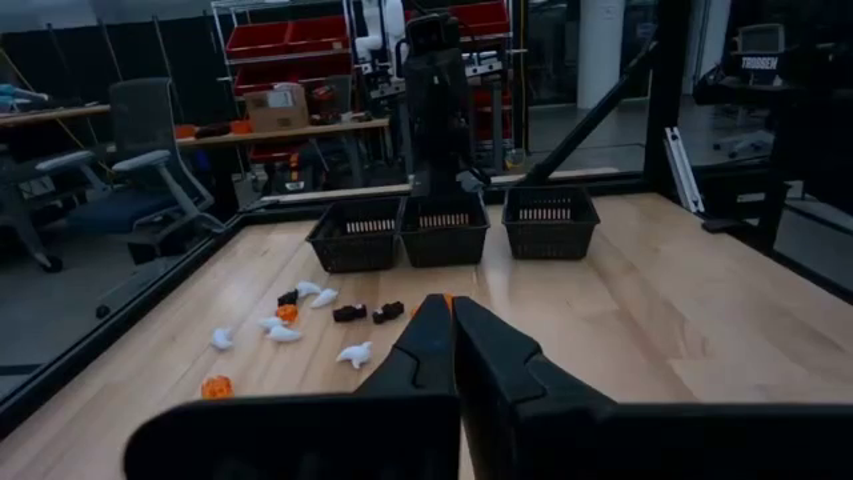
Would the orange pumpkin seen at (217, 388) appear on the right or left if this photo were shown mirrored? right
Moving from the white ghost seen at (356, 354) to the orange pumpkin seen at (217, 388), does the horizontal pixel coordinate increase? no
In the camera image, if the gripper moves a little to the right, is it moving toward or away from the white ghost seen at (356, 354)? away from
